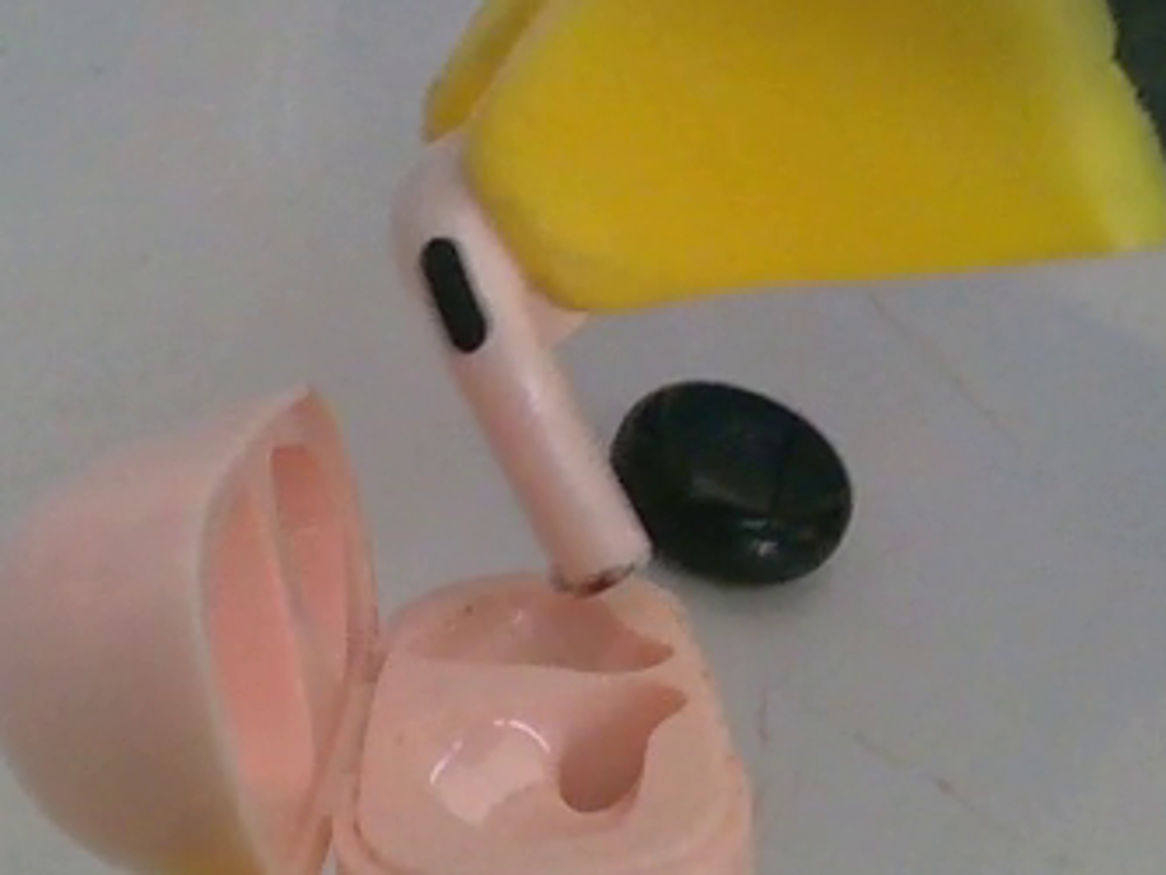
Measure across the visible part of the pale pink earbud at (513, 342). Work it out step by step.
True size ≈ 3.0 cm
Endpoints: (422, 159), (628, 573)
Size in the image = sqrt((628 - 422)^2 + (573 - 159)^2) = 462 px
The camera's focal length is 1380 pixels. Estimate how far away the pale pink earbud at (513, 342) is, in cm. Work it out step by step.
Depth = focal length * true size / size in the image = 1380 * 3.0 / 462 = 9.0 cm
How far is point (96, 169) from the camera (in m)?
0.32
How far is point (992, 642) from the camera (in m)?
0.28
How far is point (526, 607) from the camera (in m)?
0.09
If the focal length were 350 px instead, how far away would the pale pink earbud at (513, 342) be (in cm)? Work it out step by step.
Depth = focal length * true size / size in the image = 350 * 3.0 / 462 = 2.3 cm
